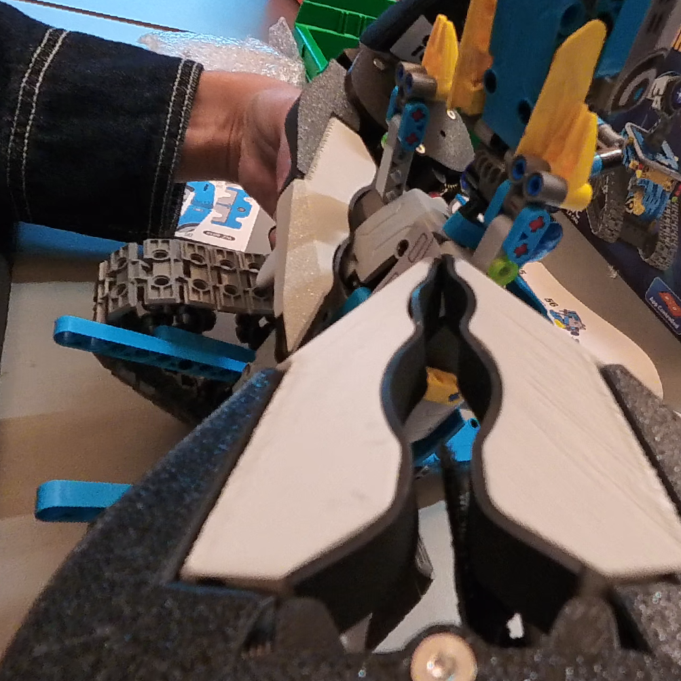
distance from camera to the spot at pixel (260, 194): 13 in
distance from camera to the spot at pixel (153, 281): 9 in
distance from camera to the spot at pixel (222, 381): 10 in
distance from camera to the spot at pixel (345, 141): 8 in
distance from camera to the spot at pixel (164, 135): 13 in
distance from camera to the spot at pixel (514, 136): 6 in
